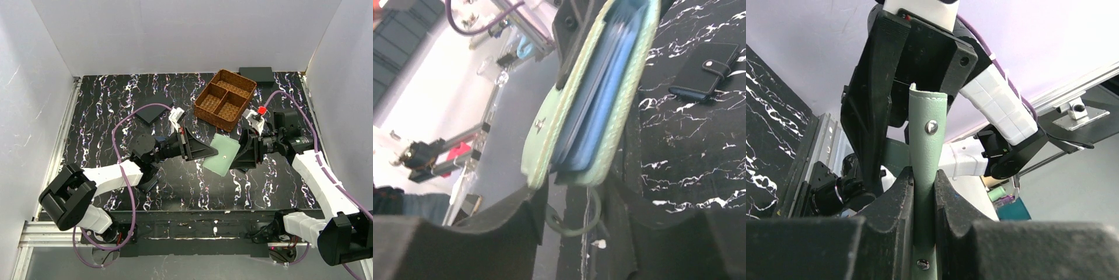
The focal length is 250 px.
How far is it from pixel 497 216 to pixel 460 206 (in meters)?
0.71

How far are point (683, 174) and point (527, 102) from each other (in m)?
0.55

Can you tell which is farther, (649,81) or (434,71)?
(434,71)

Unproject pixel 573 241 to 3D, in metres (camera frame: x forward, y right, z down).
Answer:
(0.424, 0.024, 0.172)

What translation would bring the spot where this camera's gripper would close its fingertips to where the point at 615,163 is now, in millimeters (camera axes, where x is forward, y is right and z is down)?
(307, 93, 22)

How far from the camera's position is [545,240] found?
46.7 centimetres

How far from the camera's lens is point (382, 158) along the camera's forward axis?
980 millimetres

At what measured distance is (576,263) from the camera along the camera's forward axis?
1.310 ft

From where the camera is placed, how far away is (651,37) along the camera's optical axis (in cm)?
8.1

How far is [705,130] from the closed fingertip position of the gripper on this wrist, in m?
0.31

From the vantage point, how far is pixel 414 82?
7.395 feet

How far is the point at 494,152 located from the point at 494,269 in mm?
733

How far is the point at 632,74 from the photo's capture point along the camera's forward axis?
78mm

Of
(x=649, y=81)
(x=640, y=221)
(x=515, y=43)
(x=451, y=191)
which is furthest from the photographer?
(x=515, y=43)

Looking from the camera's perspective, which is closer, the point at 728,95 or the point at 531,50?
the point at 728,95

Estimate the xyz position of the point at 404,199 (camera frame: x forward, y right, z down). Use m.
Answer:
(1.044, -0.618, 0.239)

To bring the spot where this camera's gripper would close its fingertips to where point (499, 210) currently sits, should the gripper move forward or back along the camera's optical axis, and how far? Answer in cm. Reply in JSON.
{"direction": "back", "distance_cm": 6.1}

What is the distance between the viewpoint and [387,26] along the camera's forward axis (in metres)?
2.23

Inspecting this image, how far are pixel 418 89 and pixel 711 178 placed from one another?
2.43 meters

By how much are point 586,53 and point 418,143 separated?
1.07 meters

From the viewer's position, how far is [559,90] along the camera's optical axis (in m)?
0.13

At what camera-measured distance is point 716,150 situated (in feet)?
1.12

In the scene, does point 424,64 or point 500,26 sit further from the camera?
point 424,64

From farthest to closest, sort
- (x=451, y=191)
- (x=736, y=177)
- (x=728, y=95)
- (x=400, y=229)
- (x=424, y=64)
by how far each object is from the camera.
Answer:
(x=424, y=64) → (x=451, y=191) → (x=728, y=95) → (x=736, y=177) → (x=400, y=229)

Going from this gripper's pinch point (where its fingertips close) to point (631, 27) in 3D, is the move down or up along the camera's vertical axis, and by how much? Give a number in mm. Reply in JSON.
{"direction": "up", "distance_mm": 59}

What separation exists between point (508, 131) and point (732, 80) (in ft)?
1.95

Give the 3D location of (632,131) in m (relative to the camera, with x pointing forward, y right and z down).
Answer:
(0.464, 0.137, -0.016)
